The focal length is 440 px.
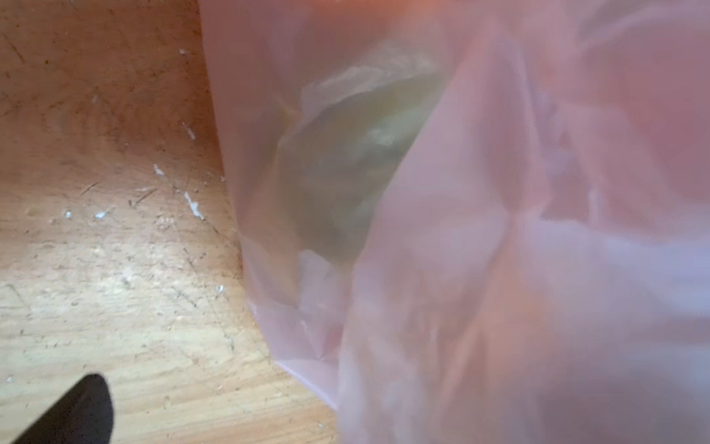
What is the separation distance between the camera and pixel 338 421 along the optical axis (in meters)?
0.231

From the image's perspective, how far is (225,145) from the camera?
0.529ft

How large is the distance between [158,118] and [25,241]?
2.20 inches

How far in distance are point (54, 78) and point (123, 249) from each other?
5.9 cm

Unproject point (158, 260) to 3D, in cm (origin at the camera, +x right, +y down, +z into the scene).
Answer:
(-7.3, 1.3, 16.1)

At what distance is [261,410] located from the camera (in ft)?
0.691

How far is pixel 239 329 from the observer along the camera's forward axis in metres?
0.191

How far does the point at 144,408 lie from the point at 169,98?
0.114 meters

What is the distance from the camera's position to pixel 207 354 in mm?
186

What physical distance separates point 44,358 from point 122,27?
4.28 inches

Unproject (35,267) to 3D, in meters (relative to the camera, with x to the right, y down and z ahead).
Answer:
(-0.105, 0.014, 0.138)

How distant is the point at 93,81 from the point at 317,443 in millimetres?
189

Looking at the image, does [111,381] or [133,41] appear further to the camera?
[111,381]

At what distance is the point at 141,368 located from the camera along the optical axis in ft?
0.561

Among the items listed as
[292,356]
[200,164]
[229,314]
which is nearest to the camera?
[200,164]

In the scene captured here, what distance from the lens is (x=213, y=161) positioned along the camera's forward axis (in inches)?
6.34

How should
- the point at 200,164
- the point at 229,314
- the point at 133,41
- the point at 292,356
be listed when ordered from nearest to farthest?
the point at 133,41 → the point at 200,164 → the point at 229,314 → the point at 292,356

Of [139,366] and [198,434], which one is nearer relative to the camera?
[139,366]

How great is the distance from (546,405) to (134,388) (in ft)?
0.589

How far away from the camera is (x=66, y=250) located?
142 mm

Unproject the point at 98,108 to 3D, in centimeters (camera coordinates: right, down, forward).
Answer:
(-8.4, -3.5, 13.3)

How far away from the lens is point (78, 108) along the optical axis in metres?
0.130

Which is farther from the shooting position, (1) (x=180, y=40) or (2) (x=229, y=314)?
(2) (x=229, y=314)
